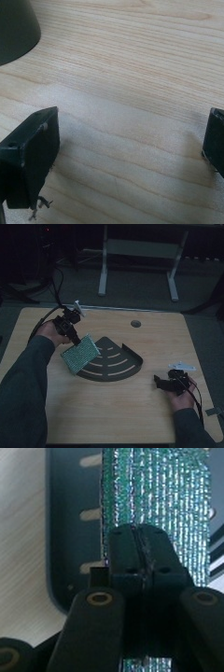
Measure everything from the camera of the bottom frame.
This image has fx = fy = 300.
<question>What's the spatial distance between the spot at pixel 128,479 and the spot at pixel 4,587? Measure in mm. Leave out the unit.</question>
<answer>144</answer>
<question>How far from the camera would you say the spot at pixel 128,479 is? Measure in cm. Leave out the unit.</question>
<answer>12.6</answer>
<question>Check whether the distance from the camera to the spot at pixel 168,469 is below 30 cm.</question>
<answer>yes</answer>
